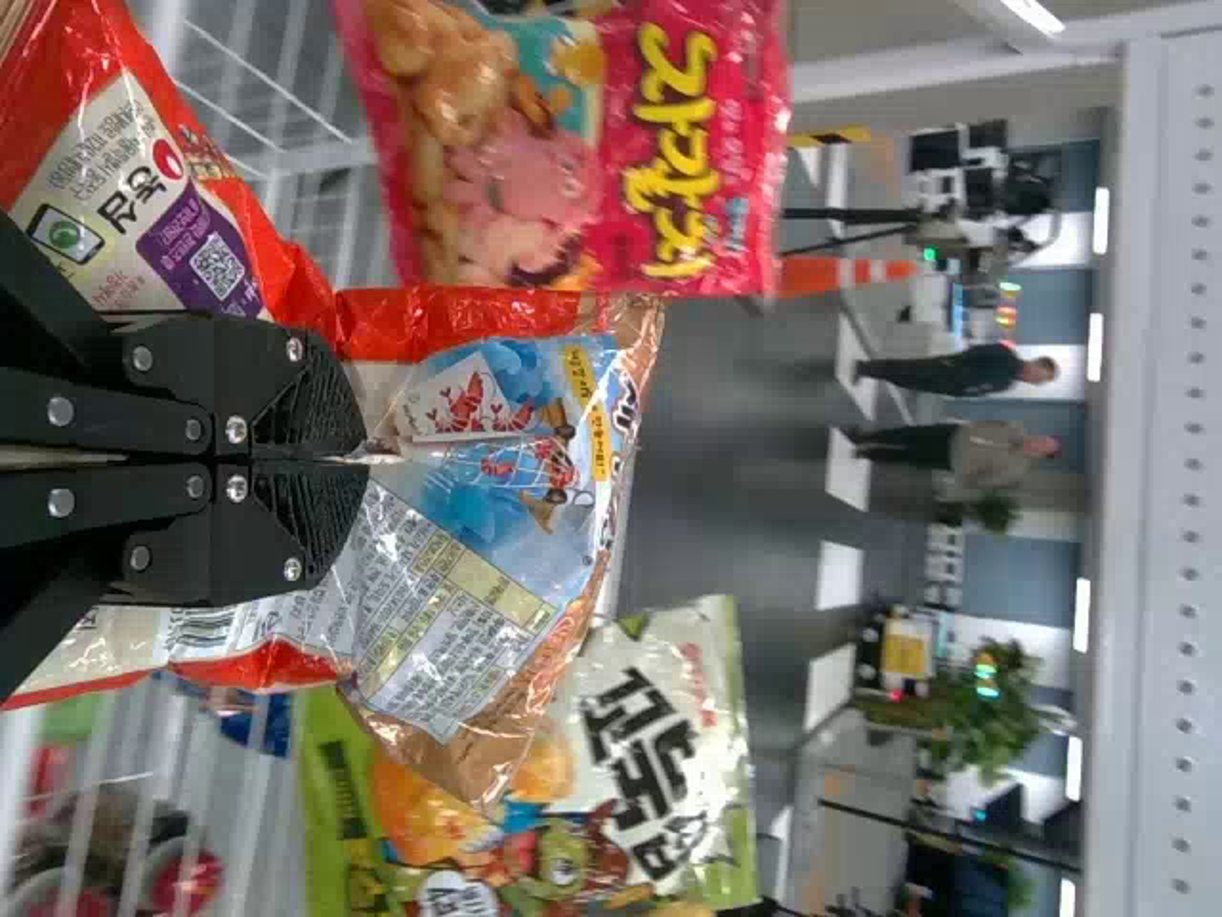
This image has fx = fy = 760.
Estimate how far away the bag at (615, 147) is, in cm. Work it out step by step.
Real size ≈ 22.2 cm
Edge pixels: (377, 147), (783, 147)
Size in the image = 783 − 377 = 406 px
Distance = focal length × real size ÷ size in the image = 760 × 22.2 ÷ 406 = 41.6 cm
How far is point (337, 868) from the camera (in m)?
0.36
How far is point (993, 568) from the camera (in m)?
6.58
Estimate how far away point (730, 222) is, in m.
0.43
